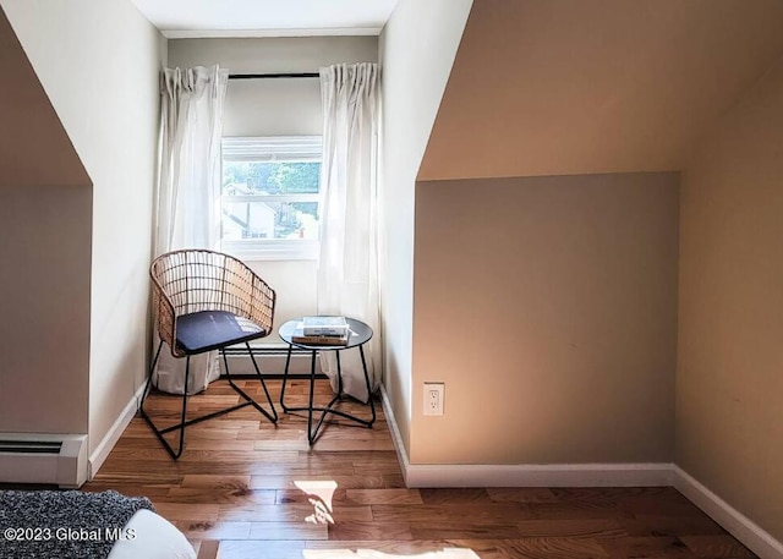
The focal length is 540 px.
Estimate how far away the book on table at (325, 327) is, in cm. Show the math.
Edge pixels: (302, 326), (348, 326)
Physical size ≈ 20.9 cm
Apparent size = 348 - 302 = 46 px
Depth = focal length · physical size / apparent size = 540 · 20.9 / 46 = 245.3 cm
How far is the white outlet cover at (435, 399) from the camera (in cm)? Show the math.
Edge pixels: (434, 382), (434, 416)
Physical size ≈ 12.6 cm
Apparent size = 416 - 382 = 34 px
Depth = focal length · physical size / apparent size = 540 · 12.6 / 34 = 200.1 cm
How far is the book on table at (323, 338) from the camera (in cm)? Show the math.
Edge pixels: (293, 332), (348, 339)
Physical size ≈ 24.9 cm
Apparent size = √((348 - 293)² + (339 - 332)²) = 55 px
Depth = focal length · physical size / apparent size = 540 · 24.9 / 55 = 244.5 cm
